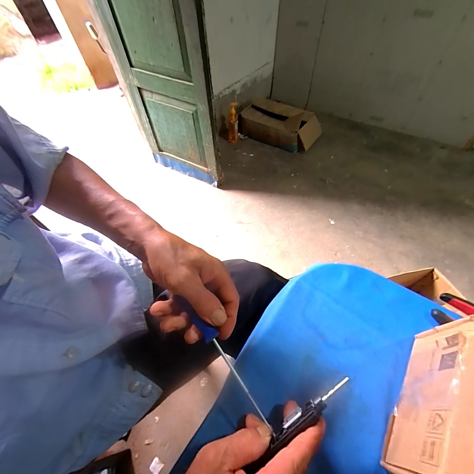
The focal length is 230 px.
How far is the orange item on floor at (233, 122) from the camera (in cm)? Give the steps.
Opposite edges: (233, 101), (233, 143)
True size ≈ 29.8 cm
Size in the image = 143 - 101 = 42 px
Distance from the camera = focal length * true size / size in the image = 230 * 29.8 / 42 = 163.2 cm
